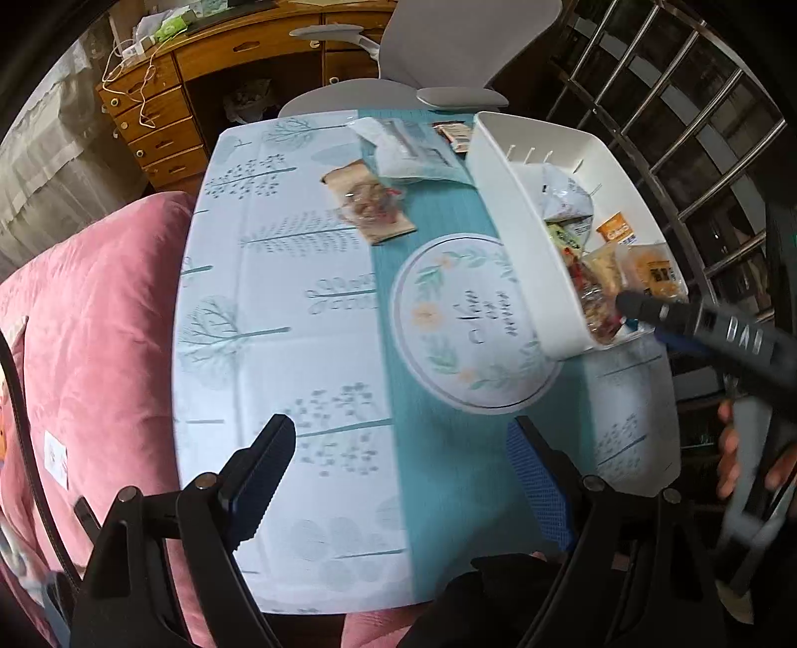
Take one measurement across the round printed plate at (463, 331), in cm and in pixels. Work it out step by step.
Actual size: about 20.1 cm
Opposite edges: (425, 244), (505, 412)
Apparent size = sqrt((505 - 425)^2 + (412 - 244)^2) = 186 px
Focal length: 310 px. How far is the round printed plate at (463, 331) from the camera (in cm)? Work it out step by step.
Distance from the camera = focal length * actual size / apparent size = 310 * 20.1 / 186 = 33.5 cm
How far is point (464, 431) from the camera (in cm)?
28.2
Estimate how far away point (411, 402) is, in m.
0.285
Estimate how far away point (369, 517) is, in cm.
24.9
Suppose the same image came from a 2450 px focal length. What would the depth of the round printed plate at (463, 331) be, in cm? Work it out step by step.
Distance from the camera = focal length * actual size / apparent size = 2450 * 20.1 / 186 = 264.8 cm
